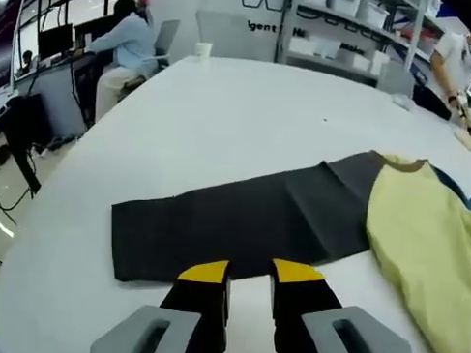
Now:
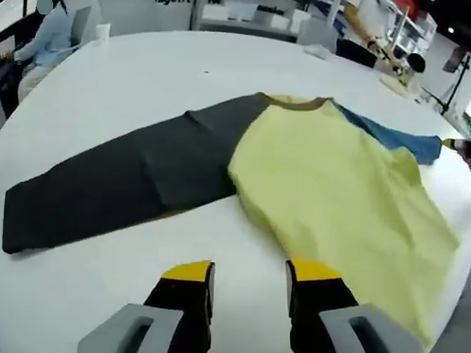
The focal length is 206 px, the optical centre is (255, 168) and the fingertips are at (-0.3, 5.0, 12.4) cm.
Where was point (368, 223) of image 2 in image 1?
[451, 278]
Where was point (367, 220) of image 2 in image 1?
[451, 275]
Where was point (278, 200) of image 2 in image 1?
[400, 257]
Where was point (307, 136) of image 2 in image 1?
[413, 199]
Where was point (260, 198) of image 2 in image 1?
[393, 256]
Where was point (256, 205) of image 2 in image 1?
[392, 262]
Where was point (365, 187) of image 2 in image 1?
[449, 247]
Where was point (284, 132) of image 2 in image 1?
[398, 193]
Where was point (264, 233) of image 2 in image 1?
[389, 284]
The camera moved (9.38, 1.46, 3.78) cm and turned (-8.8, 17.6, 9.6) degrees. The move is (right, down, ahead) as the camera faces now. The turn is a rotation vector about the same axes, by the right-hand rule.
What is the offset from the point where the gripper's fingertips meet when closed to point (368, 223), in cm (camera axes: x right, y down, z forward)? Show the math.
In image 1: (451, 278)
Lens distortion: too large to triangulate
Depth by eye: about 19.9 cm
Right of the camera: about 12.7 cm
Down from the camera: about 6.2 cm
Offset = (right, down, depth) - fingertips = (12.7, 6.2, 19.9) - (-0.3, 5.0, 12.4) = (13.0, 1.2, 7.5) cm
If I closed now, would that point be between the fingertips? no
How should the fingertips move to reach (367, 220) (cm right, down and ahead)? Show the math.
In image 1: (451, 275)
Lens distortion: too large to triangulate
Depth by eye: about 20.3 cm
Right of the camera: about 12.8 cm
Down from the camera: about 5.8 cm
Offset = (right, down, depth) - fingertips = (12.8, 5.8, 20.3) - (-0.3, 5.0, 12.4) = (13.1, 0.8, 7.9) cm
If I closed now, would that point be between the fingertips? no
